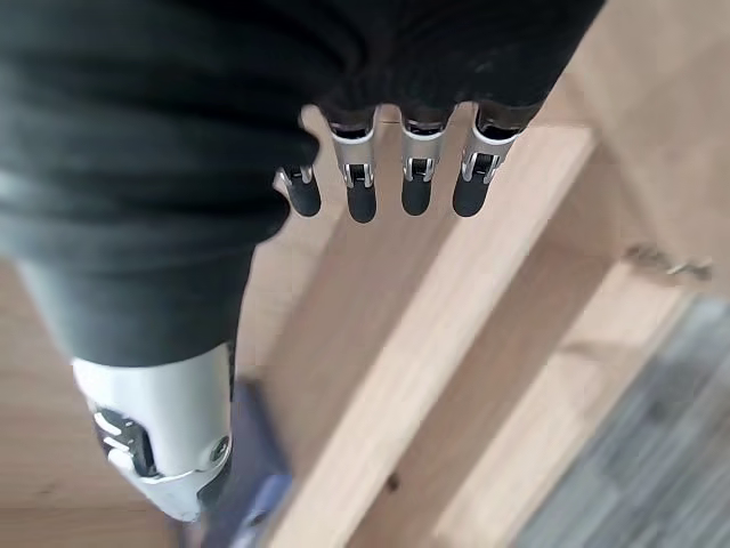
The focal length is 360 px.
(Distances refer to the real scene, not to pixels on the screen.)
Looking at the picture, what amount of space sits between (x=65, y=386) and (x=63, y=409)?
0.04 metres

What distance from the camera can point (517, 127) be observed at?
0.10 metres

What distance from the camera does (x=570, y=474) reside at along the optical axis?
0.61 meters

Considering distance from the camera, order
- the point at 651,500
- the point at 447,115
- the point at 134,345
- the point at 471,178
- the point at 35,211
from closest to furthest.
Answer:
the point at 35,211 < the point at 134,345 < the point at 447,115 < the point at 471,178 < the point at 651,500

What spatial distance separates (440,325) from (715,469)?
0.50 m

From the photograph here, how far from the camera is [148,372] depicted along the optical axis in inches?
3.26

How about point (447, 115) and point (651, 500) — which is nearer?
point (447, 115)

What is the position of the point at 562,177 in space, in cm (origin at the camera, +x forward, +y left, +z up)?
(32.2, -19.3, 10.1)

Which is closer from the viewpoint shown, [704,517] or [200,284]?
[200,284]

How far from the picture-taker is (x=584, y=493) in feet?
2.02

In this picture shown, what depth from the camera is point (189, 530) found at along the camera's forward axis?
597mm

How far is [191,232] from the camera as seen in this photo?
6.2 centimetres

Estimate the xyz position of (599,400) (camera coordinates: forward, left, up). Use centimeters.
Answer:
(59.0, -41.2, -17.9)

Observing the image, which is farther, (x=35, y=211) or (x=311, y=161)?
(x=311, y=161)

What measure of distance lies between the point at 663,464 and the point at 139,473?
73.8 cm

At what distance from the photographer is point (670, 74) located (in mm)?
238

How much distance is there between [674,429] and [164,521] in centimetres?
84.1

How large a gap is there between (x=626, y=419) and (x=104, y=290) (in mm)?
771

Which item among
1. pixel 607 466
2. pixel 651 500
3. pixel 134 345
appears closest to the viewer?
pixel 134 345

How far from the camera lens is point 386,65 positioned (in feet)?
0.20

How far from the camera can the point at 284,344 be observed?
0.62m

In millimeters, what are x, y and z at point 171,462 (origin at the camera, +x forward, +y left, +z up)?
(103, 50, -49)
